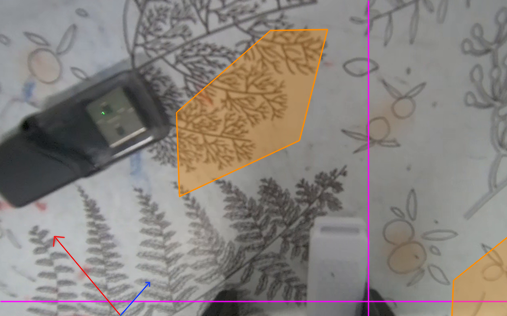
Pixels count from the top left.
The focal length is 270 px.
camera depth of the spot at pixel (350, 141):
3.0 inches
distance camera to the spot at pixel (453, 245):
3.2 inches
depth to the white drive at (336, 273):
3.2 inches
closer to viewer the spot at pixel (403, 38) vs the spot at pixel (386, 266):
the spot at pixel (403, 38)
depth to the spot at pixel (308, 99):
3.0 inches
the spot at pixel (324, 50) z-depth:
2.8 inches
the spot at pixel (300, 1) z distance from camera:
2.7 inches
